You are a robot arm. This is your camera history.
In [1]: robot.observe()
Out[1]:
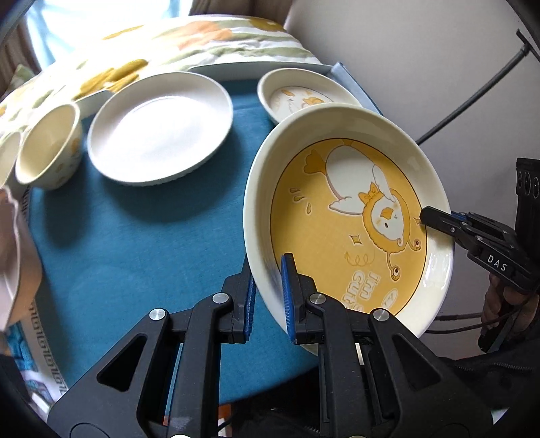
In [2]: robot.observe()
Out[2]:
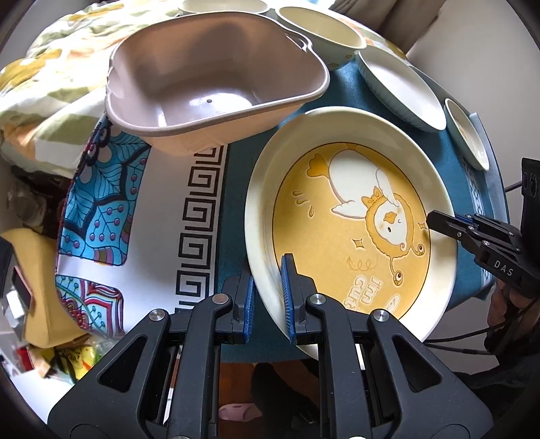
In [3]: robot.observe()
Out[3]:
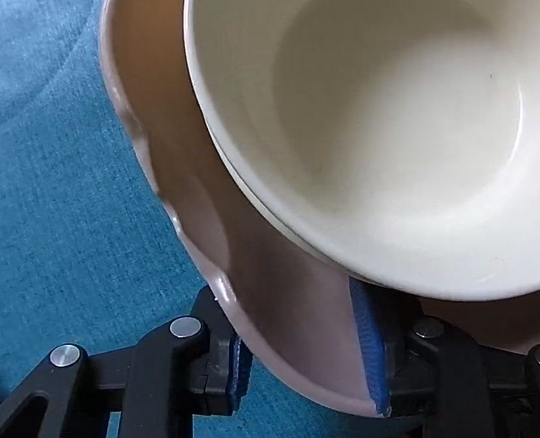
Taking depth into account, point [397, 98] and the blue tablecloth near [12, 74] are eighteen centimetres apart.
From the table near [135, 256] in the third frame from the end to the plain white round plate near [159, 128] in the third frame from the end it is seventeen centimetres.
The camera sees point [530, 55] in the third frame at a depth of ten centimetres.
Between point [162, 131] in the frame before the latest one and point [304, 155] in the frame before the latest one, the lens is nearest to point [162, 131] in the frame before the latest one.
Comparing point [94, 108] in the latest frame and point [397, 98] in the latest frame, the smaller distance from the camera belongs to point [397, 98] in the latest frame.
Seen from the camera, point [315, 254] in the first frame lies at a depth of fourteen centimetres.
